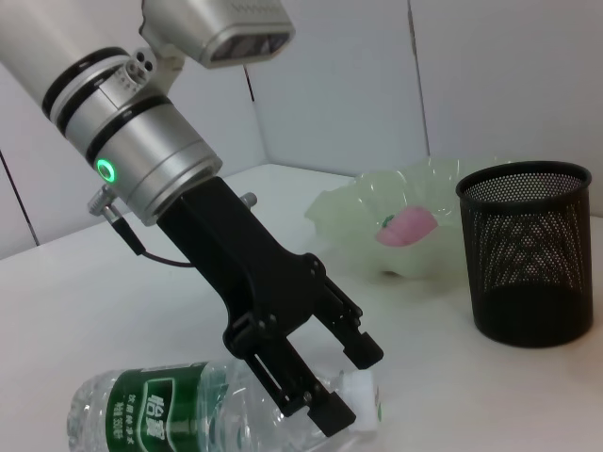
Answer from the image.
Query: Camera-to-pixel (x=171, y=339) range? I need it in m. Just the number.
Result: 0.492
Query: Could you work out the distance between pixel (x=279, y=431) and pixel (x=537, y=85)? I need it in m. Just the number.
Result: 0.411
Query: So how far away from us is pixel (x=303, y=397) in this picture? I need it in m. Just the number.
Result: 0.273
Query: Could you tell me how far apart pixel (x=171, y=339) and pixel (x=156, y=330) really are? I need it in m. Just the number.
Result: 0.027
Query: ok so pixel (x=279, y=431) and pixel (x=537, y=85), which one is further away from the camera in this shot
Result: pixel (x=537, y=85)
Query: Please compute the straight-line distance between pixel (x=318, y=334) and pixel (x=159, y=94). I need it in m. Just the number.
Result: 0.233
